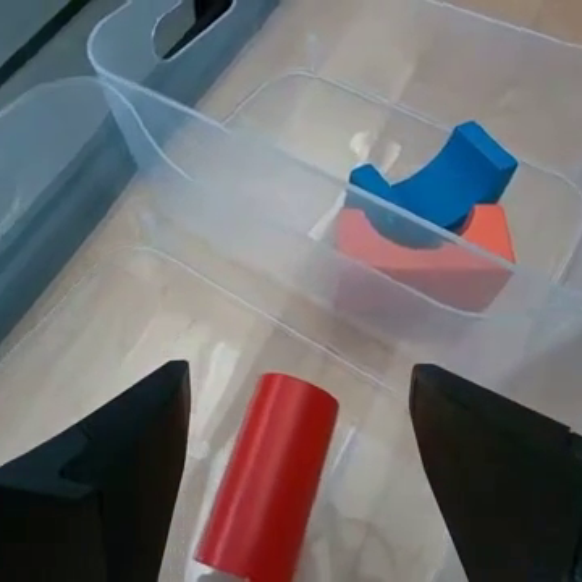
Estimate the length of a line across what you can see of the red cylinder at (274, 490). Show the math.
Actual size ~ 2.8 cm
Edge pixels: (223, 473), (312, 503)
Size in the image = sqrt((312 - 223)**2 + (503 - 473)**2) = 94 px
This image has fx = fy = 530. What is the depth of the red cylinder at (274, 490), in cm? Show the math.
Distance from the camera = focal length * actual size / size in the image = 530 * 2.8 / 94 = 15.8 cm
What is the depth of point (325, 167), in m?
0.26
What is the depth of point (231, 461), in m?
0.16
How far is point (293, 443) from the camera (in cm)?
16.0
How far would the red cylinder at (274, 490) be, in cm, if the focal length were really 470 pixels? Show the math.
Distance from the camera = focal length * actual size / size in the image = 470 * 2.8 / 94 = 14.0 cm
